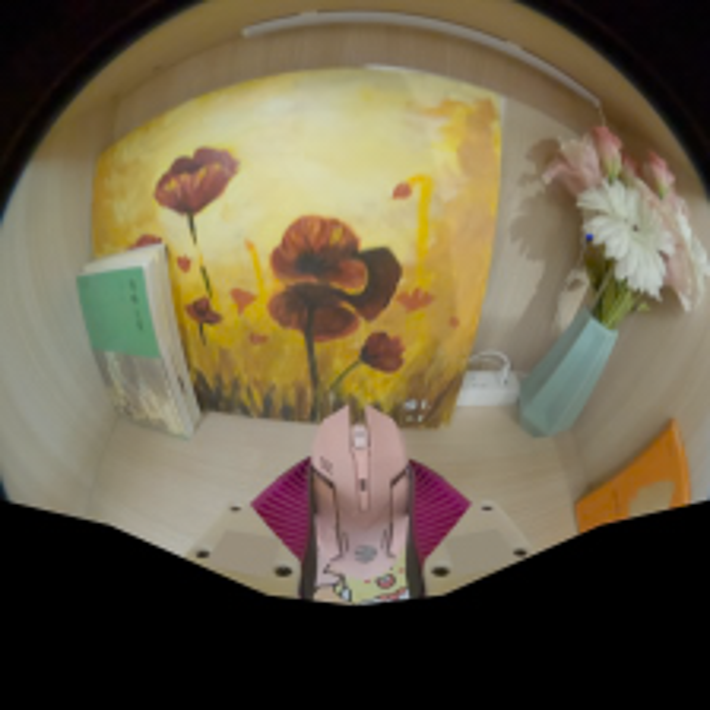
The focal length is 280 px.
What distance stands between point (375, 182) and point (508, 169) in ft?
0.563

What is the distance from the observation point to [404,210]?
8.27 inches

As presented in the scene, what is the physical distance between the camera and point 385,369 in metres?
0.293

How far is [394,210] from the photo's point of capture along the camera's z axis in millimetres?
211

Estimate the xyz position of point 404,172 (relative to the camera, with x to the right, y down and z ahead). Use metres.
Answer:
(0.040, -0.150, 0.192)

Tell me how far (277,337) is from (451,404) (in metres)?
0.213

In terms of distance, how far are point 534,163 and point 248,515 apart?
0.398m

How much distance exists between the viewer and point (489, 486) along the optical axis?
0.286m

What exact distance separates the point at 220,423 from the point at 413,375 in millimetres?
263

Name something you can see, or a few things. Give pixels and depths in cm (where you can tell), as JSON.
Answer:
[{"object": "counter", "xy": [144, 477], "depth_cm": 26.0}, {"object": "mouse", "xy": [356, 492]}, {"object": "light blue vase", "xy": [572, 372], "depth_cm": 24.8}]

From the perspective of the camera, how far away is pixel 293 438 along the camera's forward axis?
333mm

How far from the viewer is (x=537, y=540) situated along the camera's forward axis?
0.220 meters

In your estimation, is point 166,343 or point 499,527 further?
point 166,343

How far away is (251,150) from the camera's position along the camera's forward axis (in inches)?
7.20

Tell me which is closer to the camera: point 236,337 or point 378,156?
point 378,156

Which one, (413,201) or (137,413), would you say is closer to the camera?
(413,201)

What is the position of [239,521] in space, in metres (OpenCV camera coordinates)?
(-0.044, 0.064, 0.085)

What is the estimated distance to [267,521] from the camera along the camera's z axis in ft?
0.289
